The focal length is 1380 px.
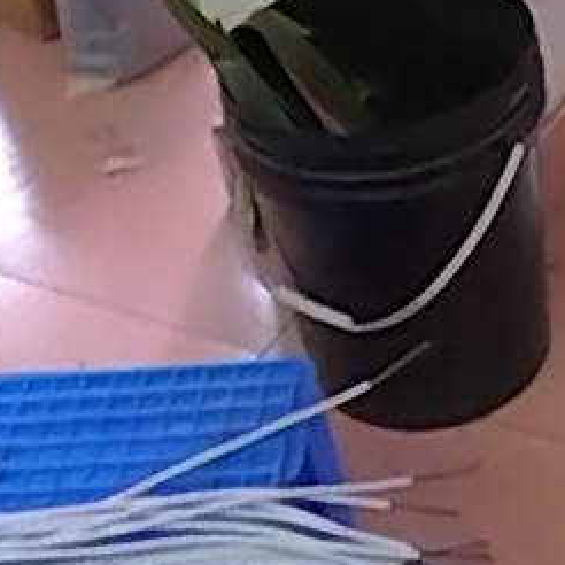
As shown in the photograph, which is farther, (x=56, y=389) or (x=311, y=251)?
(x=311, y=251)

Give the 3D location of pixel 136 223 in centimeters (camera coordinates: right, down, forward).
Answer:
(-19.4, -7.8, 188.8)

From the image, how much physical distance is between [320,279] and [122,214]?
623 mm

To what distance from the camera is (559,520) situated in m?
1.657

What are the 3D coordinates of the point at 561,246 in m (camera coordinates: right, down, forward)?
(0.343, -0.044, 1.676)

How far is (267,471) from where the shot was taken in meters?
1.008

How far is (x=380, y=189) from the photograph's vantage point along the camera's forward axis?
3.998 feet

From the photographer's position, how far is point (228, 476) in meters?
1.007

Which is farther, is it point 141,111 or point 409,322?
point 141,111

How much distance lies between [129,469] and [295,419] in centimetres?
12.7

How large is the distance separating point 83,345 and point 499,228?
73.1 centimetres

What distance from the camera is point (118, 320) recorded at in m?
1.846

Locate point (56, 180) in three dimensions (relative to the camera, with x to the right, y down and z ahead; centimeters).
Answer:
(-30.3, -13.7, 192.0)

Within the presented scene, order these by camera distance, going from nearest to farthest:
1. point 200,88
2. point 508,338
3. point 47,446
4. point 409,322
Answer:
point 47,446 < point 409,322 < point 508,338 < point 200,88

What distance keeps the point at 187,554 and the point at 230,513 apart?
4.4cm

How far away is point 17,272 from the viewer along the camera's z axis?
184.2 cm

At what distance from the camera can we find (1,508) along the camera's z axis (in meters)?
1.035

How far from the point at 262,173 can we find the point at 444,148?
0.188 meters

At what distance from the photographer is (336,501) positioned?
99.6 centimetres

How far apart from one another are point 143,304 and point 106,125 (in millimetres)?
280

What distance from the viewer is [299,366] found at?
1.091 metres

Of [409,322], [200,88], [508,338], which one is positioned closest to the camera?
[409,322]

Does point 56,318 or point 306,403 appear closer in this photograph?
point 306,403
